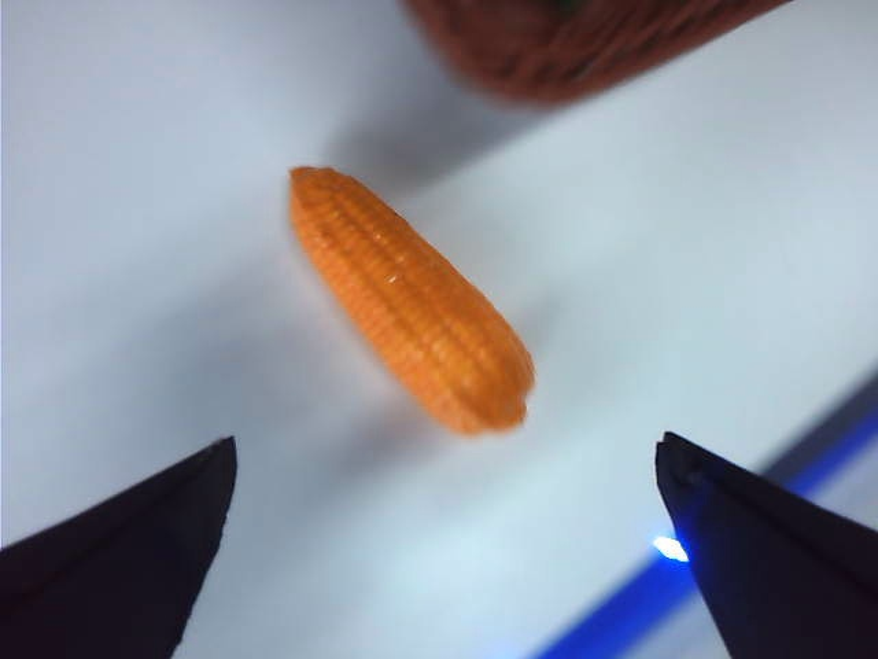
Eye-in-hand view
Say how far the tool tip is from the bumpy orange corn cob. Give it in millimeters. Reply in plain English. 93mm, roughly.
